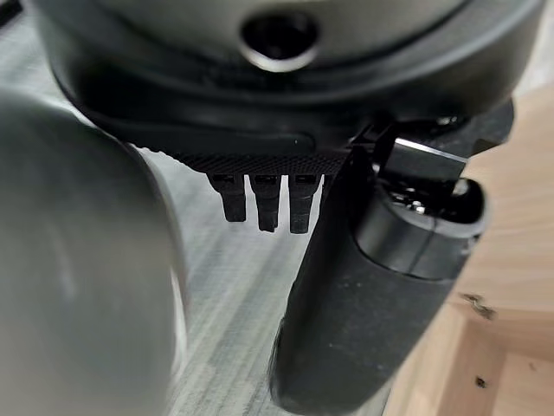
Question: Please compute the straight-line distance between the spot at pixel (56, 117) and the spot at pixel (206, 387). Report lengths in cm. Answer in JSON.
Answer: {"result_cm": 53.2}

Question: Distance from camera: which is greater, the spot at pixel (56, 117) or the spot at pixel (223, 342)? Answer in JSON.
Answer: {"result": "spot at pixel (223, 342)"}

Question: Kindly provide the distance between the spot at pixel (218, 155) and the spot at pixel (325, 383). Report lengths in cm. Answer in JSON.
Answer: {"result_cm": 6.8}

